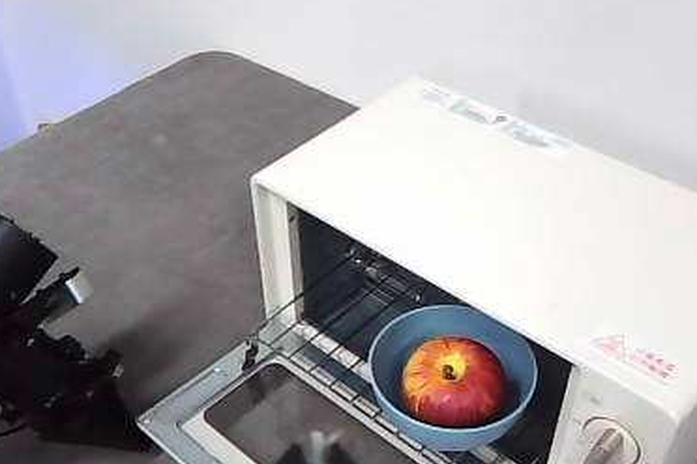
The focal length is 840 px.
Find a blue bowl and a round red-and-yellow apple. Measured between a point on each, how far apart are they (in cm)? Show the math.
Blue bowl: at (426, 322), depth ~ 63.2 cm
Round red-and-yellow apple: at (450, 382), depth ~ 58.0 cm
Difference across the image ~ 4.1 cm
Depth difference = 63.2 - 58.0 = 5.2 cm
Total distance = sqrt(difference across the image**2 + depth difference**2) = sqrt(4.1**2 + 5.2**2) = 6.6 cm
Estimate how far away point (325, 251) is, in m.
0.743
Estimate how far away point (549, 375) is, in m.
0.609
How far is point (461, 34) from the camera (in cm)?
93.1
